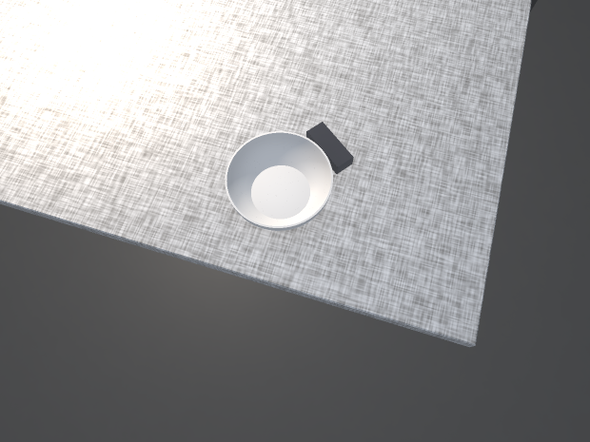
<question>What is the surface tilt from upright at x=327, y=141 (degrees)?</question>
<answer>90 deg</answer>
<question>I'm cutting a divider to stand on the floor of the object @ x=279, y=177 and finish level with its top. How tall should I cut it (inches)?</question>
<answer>2 inches</answer>
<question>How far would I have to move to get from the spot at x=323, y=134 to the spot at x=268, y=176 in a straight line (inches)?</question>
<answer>5 inches</answer>
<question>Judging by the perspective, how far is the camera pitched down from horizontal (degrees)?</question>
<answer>69 deg</answer>
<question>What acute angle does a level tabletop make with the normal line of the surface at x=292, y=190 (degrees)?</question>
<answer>90 deg</answer>
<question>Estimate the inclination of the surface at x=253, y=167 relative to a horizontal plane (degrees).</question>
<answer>40 deg</answer>
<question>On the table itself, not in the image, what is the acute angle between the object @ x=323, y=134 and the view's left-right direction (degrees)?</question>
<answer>54 deg</answer>
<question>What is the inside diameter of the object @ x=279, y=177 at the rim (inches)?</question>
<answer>7 inches</answer>
